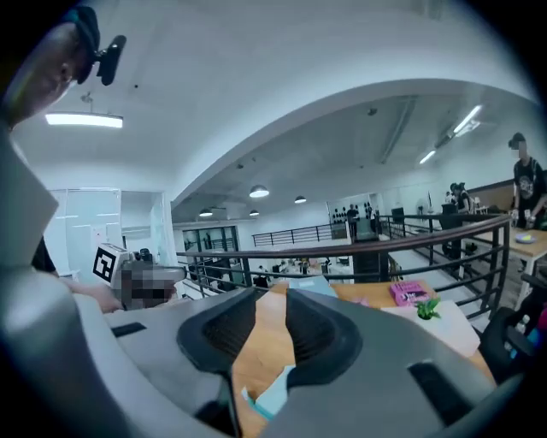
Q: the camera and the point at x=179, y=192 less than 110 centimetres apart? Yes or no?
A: No.
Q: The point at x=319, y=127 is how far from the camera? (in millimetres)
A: ~2604 millimetres.
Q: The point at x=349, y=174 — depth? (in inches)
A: ~197.5 inches.
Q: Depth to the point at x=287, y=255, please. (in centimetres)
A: ~105.7 centimetres.
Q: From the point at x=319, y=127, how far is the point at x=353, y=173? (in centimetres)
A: ~336.5 centimetres.
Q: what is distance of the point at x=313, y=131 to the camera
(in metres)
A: ~2.725 metres.
